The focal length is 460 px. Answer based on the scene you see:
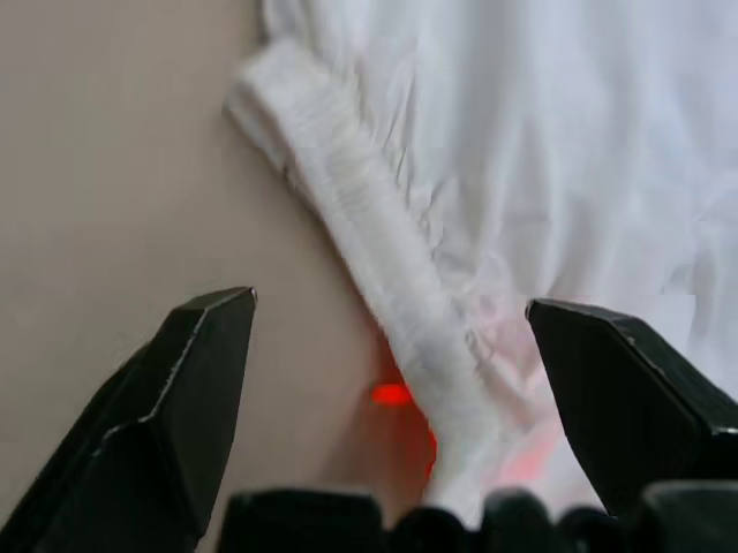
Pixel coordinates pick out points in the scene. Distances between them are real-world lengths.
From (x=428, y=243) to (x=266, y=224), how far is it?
1.95 inches

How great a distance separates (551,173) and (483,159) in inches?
0.78

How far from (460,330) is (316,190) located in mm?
57

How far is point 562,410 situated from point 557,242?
0.191ft

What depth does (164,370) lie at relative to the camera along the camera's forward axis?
63mm

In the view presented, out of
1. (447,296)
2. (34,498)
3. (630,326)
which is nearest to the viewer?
(34,498)

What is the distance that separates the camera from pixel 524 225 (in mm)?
128

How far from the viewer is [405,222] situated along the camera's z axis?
0.12 m

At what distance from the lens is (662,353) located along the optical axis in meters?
0.07

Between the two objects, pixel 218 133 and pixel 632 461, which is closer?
pixel 632 461

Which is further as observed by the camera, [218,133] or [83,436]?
[218,133]

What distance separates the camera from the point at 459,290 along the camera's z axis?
0.12 metres

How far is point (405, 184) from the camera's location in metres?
0.13

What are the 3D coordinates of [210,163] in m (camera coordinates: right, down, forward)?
(-0.045, -0.034, 0.135)

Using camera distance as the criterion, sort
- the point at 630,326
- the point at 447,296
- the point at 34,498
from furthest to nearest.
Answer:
the point at 447,296
the point at 630,326
the point at 34,498

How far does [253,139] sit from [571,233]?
99 mm

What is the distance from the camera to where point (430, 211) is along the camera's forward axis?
4.97 inches

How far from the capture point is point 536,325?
9.7cm

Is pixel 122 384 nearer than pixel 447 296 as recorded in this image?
Yes

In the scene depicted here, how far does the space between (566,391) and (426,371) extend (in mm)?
42

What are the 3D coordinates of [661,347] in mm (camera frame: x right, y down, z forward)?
(45, 11, 68)

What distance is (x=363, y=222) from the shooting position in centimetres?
12.9

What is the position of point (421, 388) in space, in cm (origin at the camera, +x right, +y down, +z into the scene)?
(1.6, 3.0, 12.2)
